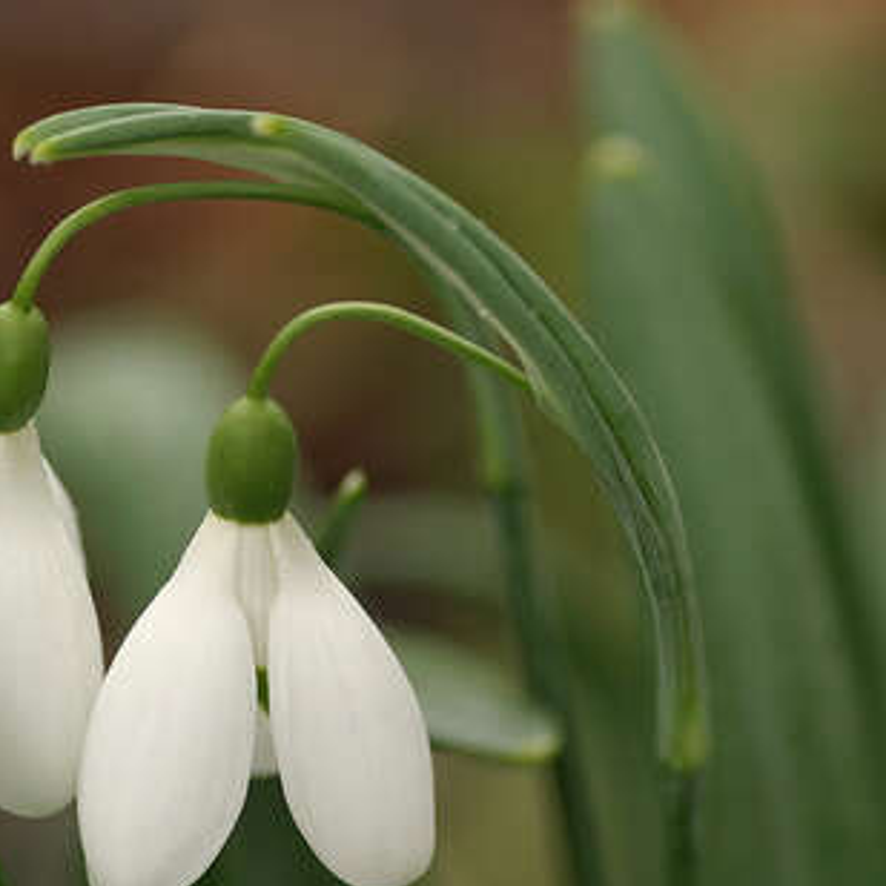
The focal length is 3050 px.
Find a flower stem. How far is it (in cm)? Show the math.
Pixel: (167, 196)
Endpoints: (30, 259), (345, 199)
Size in the image = sqrt((345 - 30)^2 + (259 - 199)^2) = 321 px
Physical size: about 1.9 cm
Distance = focal length * physical size / size in the image = 3050 * 1.9 / 321 = 18.1 cm
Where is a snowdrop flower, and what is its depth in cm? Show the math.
Pixel: (216, 703)
Endpoints: (193, 881), (268, 405)
Size in the image = sqrt((268 - 193)^2 + (881 - 405)^2) = 482 px
Physical size: about 2.9 cm
Distance = focal length * physical size / size in the image = 3050 * 2.9 / 482 = 18.4 cm
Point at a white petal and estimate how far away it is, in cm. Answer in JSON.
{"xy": [170, 735], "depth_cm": 18.3}
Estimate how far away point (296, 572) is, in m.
0.19
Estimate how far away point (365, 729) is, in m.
0.18
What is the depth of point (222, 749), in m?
0.18
